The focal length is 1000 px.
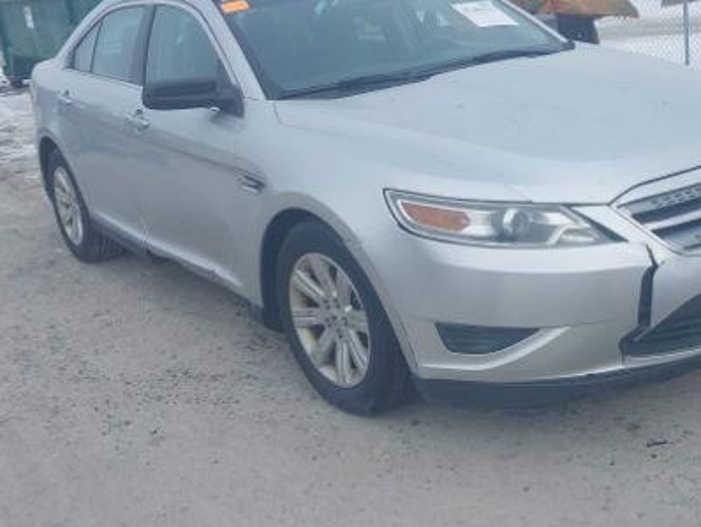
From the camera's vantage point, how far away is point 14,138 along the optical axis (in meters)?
12.5

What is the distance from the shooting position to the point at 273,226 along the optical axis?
12.8 ft

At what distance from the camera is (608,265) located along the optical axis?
3044 millimetres

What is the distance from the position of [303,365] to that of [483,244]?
1195mm

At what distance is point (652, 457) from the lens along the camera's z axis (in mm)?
3328

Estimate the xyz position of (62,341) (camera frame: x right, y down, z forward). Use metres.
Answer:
(-1.43, 0.39, 5.13)

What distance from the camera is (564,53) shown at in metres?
4.56

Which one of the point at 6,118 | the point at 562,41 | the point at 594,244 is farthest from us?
the point at 6,118

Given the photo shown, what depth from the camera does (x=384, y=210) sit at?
3337 millimetres

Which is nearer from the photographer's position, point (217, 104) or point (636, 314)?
point (636, 314)

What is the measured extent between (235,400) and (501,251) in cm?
154

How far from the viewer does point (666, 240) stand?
122 inches

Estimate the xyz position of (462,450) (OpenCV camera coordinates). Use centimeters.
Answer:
(40, 66, 355)

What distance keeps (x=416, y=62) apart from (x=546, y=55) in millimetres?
652

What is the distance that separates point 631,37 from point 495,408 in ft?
49.8

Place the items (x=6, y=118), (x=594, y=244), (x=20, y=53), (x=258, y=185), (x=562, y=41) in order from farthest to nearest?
1. (x=20, y=53)
2. (x=6, y=118)
3. (x=562, y=41)
4. (x=258, y=185)
5. (x=594, y=244)

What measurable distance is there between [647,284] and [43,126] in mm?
4425

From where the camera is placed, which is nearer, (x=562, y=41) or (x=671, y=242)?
(x=671, y=242)

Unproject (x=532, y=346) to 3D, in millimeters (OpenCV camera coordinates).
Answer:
(578, 263, 3157)

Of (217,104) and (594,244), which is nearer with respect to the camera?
(594,244)

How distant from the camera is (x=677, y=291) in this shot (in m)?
3.09

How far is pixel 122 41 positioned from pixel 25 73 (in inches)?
566

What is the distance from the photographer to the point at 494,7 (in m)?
4.97
